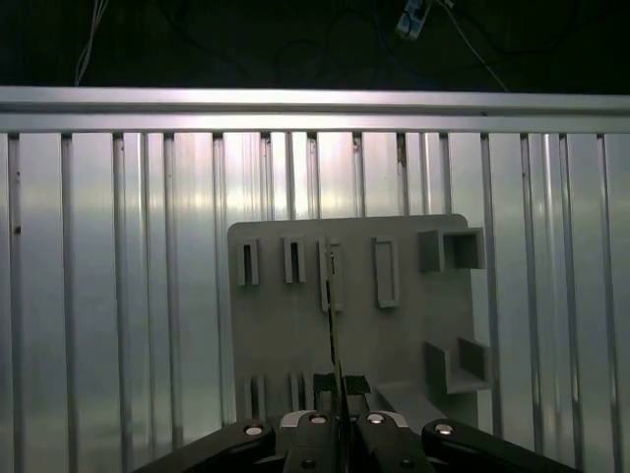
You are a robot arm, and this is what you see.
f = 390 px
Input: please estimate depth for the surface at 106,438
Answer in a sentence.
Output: The surface at 106,438 lies at roughly 30.7 cm from the camera.
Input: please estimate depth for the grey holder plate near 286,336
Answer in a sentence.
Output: The grey holder plate near 286,336 lies at roughly 31.9 cm from the camera.
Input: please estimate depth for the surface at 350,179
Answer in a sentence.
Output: The surface at 350,179 lies at roughly 33.8 cm from the camera.
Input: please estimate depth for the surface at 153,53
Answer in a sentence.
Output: The surface at 153,53 lies at roughly 109.7 cm from the camera.
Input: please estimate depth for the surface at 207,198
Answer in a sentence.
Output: The surface at 207,198 lies at roughly 32.4 cm from the camera.
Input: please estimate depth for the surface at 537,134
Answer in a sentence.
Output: The surface at 537,134 lies at roughly 36.1 cm from the camera.
